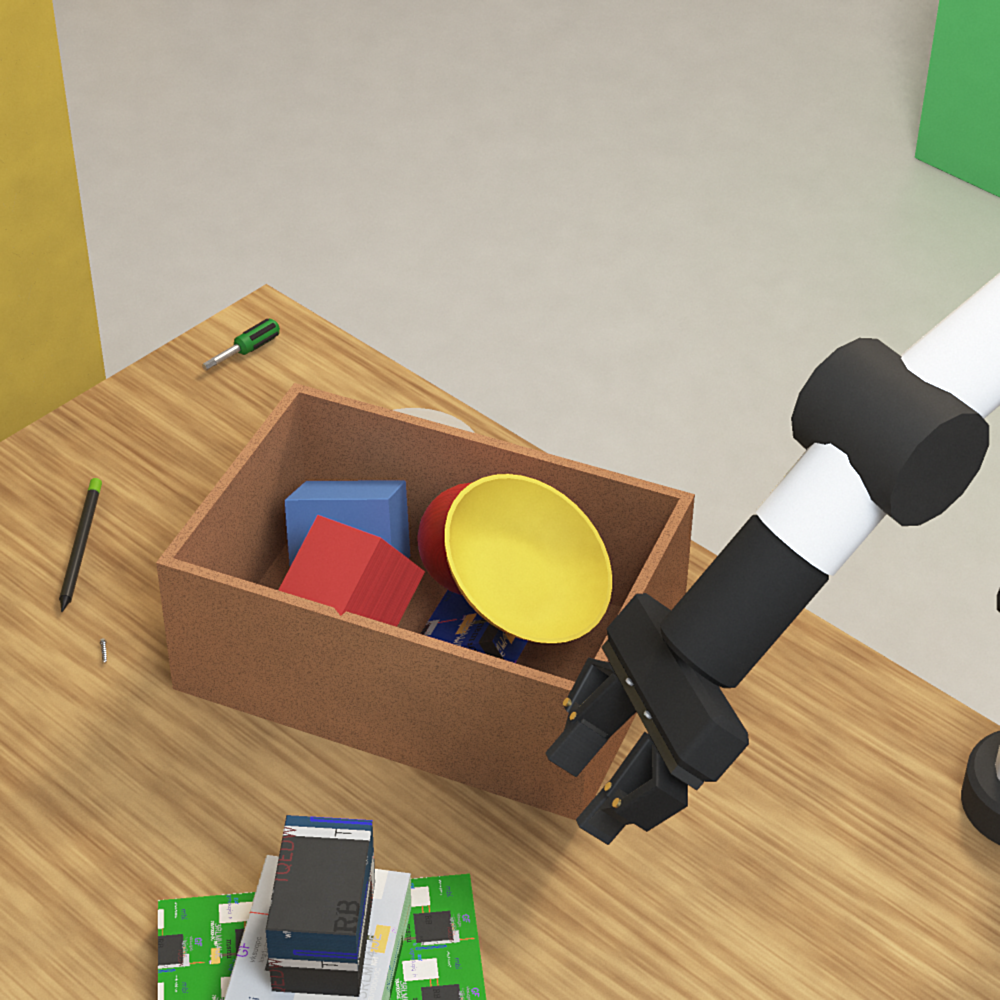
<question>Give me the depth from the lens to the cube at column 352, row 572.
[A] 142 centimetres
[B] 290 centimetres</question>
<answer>A</answer>
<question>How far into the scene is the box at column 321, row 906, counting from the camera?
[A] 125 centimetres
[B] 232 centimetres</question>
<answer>A</answer>
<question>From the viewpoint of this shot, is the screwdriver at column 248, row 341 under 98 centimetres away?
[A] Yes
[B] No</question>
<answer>B</answer>
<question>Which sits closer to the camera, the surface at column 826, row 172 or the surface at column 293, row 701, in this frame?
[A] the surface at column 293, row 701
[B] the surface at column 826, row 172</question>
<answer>A</answer>
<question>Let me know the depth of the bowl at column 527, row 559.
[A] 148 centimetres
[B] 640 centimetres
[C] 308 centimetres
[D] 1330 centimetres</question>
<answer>A</answer>
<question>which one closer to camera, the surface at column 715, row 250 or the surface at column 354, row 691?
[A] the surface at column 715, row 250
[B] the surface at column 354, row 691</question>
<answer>B</answer>
